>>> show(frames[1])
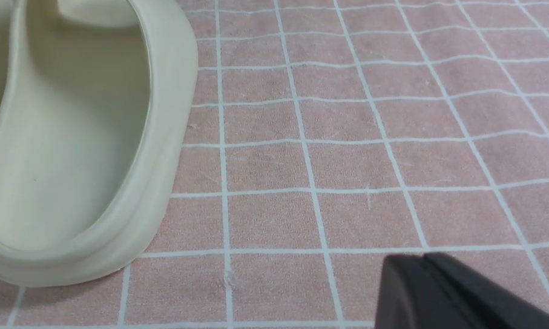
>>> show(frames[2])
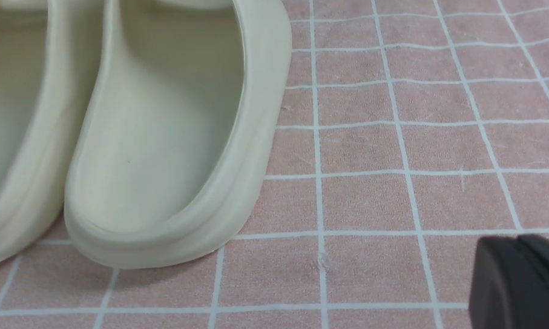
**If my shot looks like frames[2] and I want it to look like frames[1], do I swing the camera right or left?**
right

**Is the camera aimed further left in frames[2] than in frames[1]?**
yes

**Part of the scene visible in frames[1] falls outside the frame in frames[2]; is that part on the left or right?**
right

